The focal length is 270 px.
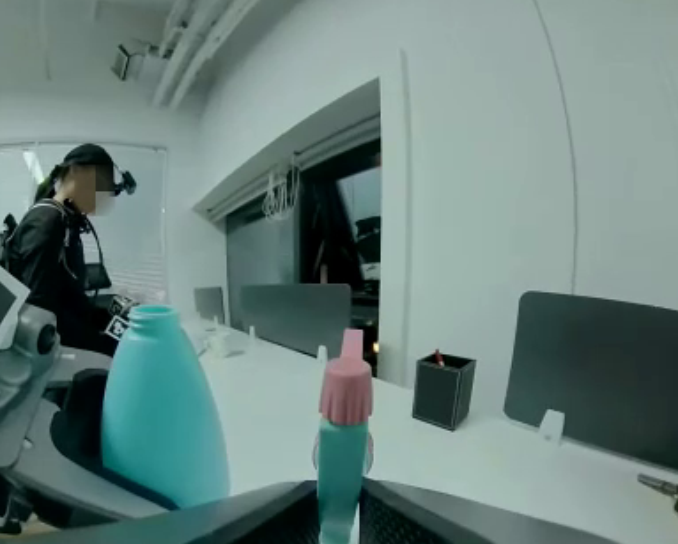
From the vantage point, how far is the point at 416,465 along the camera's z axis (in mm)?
303

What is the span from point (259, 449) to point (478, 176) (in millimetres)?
798

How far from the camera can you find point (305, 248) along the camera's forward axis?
5.020 ft

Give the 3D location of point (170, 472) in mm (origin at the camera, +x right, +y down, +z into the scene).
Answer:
(-84, 92, 92)

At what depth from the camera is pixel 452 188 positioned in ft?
2.378

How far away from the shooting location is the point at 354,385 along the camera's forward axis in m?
0.077

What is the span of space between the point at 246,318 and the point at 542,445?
1.211 meters

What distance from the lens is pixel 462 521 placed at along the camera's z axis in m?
0.049

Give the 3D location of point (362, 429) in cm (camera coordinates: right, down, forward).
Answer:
(0.8, 5.1, 7.7)

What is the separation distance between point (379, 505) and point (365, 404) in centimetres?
3.8

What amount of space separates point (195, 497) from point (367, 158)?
136.4 centimetres

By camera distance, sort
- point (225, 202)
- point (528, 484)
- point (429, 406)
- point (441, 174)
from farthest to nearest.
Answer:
point (225, 202) → point (441, 174) → point (429, 406) → point (528, 484)

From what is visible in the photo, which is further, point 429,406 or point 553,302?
point 429,406

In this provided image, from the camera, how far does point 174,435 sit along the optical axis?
3.92 inches

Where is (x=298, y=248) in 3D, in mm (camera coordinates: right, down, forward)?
(-225, -131, 1504)

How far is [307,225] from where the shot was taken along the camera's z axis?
1534 millimetres

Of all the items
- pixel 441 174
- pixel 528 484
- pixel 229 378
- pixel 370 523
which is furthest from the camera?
pixel 441 174

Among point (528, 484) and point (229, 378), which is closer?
point (528, 484)

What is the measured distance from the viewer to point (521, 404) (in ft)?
1.216

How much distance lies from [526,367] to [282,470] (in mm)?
427

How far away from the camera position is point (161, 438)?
0.096 meters

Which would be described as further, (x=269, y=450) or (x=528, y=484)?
(x=269, y=450)

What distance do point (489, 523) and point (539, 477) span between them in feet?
1.201
